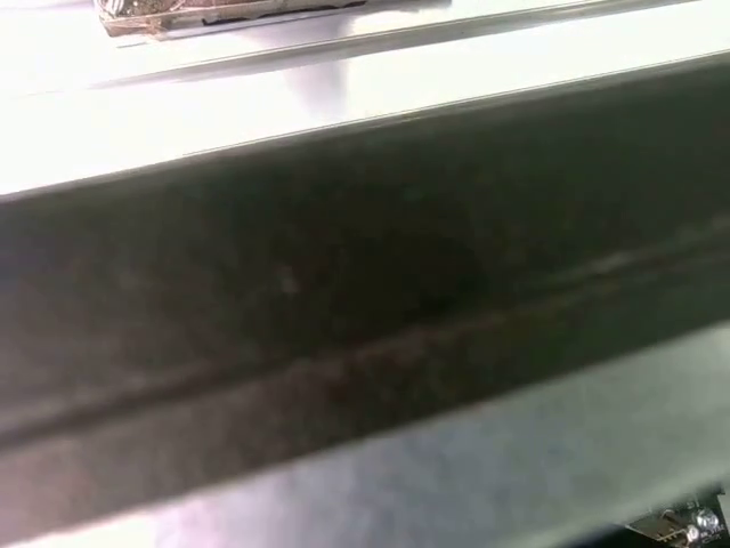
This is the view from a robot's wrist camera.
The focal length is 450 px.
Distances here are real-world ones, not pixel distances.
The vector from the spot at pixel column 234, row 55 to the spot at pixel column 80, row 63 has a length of 6cm.
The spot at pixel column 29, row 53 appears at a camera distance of 18cm.
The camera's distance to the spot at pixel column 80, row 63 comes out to 18cm.
